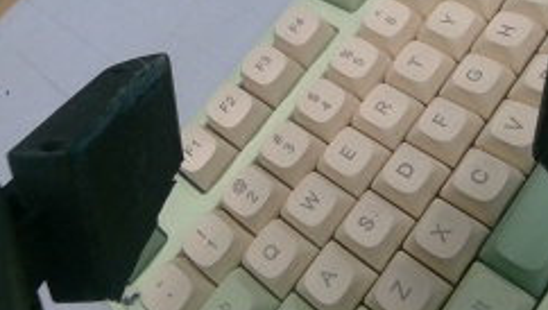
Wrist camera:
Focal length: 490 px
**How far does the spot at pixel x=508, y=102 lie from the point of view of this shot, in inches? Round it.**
approx. 5in

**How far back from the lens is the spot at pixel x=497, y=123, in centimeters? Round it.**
approx. 14cm

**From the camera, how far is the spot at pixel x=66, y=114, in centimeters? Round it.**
approx. 8cm

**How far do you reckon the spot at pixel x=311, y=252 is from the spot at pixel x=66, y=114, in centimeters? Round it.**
approx. 9cm

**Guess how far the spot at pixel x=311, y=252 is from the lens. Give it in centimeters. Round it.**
approx. 15cm

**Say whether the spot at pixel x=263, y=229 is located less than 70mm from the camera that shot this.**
no

